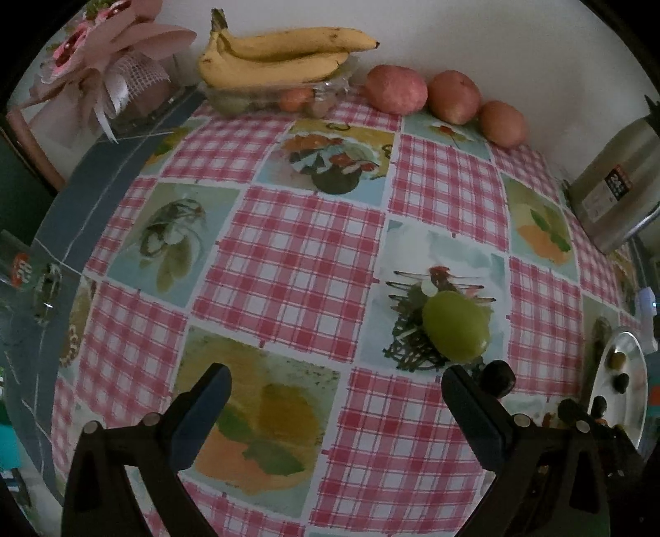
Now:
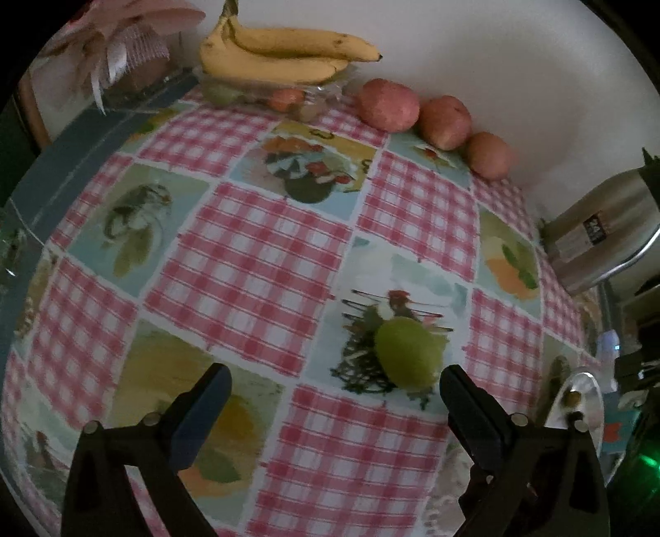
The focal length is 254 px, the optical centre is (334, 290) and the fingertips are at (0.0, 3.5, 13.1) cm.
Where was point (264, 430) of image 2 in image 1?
[323, 417]
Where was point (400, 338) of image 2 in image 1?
[446, 312]
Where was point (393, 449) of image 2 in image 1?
[450, 424]
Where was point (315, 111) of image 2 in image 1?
[327, 106]
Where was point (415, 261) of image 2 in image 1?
[450, 236]
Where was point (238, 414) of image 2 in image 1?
[297, 405]
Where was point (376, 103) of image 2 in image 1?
[383, 88]
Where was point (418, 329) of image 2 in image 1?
[462, 302]
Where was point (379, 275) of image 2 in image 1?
[418, 254]
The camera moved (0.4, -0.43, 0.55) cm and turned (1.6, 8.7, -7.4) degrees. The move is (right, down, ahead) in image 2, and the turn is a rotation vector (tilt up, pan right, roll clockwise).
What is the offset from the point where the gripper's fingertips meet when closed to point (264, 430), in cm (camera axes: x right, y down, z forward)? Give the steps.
Same point in image 1: (323, 417)
Lens distortion: too large to triangulate
Depth: about 13.6 cm
Right of the camera: about -4.3 cm
Down from the camera: about 8.6 cm
Offset = (right, down, depth) - fingertips = (-4.3, 8.6, 13.6) - (0.0, 3.5, 13.1) = (-4.3, 5.1, 0.5) cm
If I closed now, would that point be between the fingertips? no
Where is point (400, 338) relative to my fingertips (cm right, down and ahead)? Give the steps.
Same point in image 1: (446, 312)
Lens distortion: too large to triangulate
Depth: about 14.4 cm
Right of the camera: about 3.9 cm
Down from the camera: about 2.8 cm
Offset = (right, down, depth) - fingertips = (3.9, 2.8, 14.4) - (0.0, 3.5, 13.1) = (3.9, -0.7, 1.3) cm
If I closed now, would that point be between the fingertips? maybe
